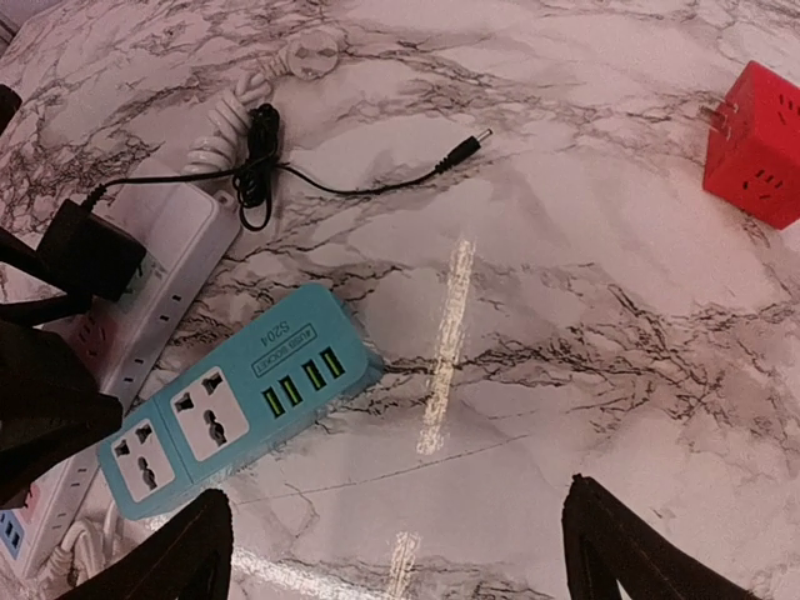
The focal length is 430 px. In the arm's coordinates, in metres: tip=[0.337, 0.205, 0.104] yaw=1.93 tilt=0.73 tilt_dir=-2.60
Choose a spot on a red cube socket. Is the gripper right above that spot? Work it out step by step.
Red cube socket: pixel (751, 156)
Where the gripper would land: (426, 465)
Gap right in the picture ≈ 0.168 m
Gap up in the picture ≈ 0.127 m
Picture right, in the arm's axes = (cos(yaw), sin(yaw)) = (cos(1.93), sin(1.93)) = (-0.352, 0.936)
Picture up, in the arm's axes = (-sin(yaw), cos(yaw)) = (-0.936, -0.352)
Move = gap right × picture right + gap up × picture up = 0.168 × (-0.352, 0.936) + 0.127 × (-0.936, -0.352) = (-0.178, 0.113) m
Target = tip + move = (0.337, 0.205) + (-0.178, 0.113) = (0.159, 0.318) m
Length of the move = √((-0.178)² + 0.113²) = 0.211 m
Lined up (within 0.02 m)? 0.211 ≥ 0.02, so no
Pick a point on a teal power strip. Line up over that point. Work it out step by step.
Teal power strip: pixel (270, 380)
Where the gripper would land: (426, 465)
Gap right in the picture ≈ -0.062 m
Gap up in the picture ≈ 0.038 m
Picture right, in the arm's axes = (cos(yaw), sin(yaw)) = (cos(1.93), sin(1.93)) = (-0.352, 0.936)
Picture up, in the arm's axes = (-sin(yaw), cos(yaw)) = (-0.936, -0.352)
Move = gap right × picture right + gap up × picture up = -0.062 × (-0.352, 0.936) + 0.038 × (-0.936, -0.352) = (-0.014, -0.071) m
Target = tip + move = (0.337, 0.205) + (-0.014, -0.071) = (0.323, 0.134) m
Length of the move = √((-0.014)² + (-0.071)²) = 0.072 m
Lined up already (within 0.02 m)? 0.072 ≥ 0.02, so no
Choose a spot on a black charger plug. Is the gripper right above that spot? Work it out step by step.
Black charger plug: pixel (93, 259)
Where the gripper would land: (426, 465)
Gap right in the picture ≈ -0.154 m
Gap up in the picture ≈ 0.092 m
Picture right, in the arm's axes = (cos(yaw), sin(yaw)) = (cos(1.93), sin(1.93)) = (-0.352, 0.936)
Picture up, in the arm's axes = (-sin(yaw), cos(yaw)) = (-0.936, -0.352)
Move = gap right × picture right + gap up × picture up = -0.154 × (-0.352, 0.936) + 0.092 × (-0.936, -0.352) = (-0.032, -0.177) m
Target = tip + move = (0.337, 0.205) + (-0.032, -0.177) = (0.305, 0.028) m
Length of the move = √((-0.032)² + (-0.177)²) = 0.180 m
Lined up (within 0.02 m)? 0.180 ≥ 0.02, so no
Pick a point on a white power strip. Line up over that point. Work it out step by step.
White power strip: pixel (184, 228)
Where the gripper would land: (426, 465)
Gap right in the picture ≈ -0.118 m
Gap up in the picture ≈ 0.115 m
Picture right, in the arm's axes = (cos(yaw), sin(yaw)) = (cos(1.93), sin(1.93)) = (-0.352, 0.936)
Picture up, in the arm's axes = (-sin(yaw), cos(yaw)) = (-0.936, -0.352)
Move = gap right × picture right + gap up × picture up = -0.118 × (-0.352, 0.936) + 0.115 × (-0.936, -0.352) = (-0.066, -0.151) m
Target = tip + move = (0.337, 0.205) + (-0.066, -0.151) = (0.271, 0.054) m
Length of the move = √((-0.066)² + (-0.151)²) = 0.165 m
Lined up already (within 0.02 m)? 0.165 ≥ 0.02, so no
